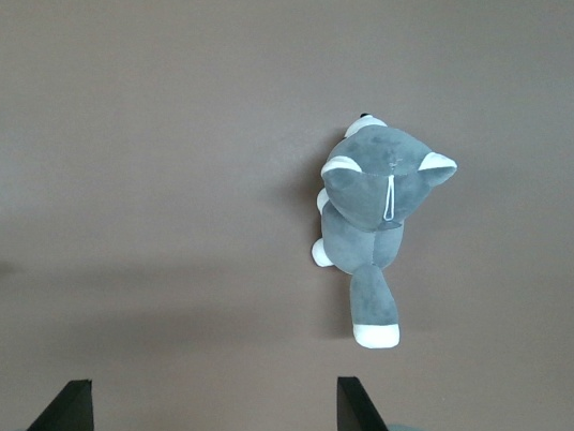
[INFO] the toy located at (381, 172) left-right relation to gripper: Right
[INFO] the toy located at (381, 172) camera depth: 0.423 m
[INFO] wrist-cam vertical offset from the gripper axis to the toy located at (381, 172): 0.091 m up
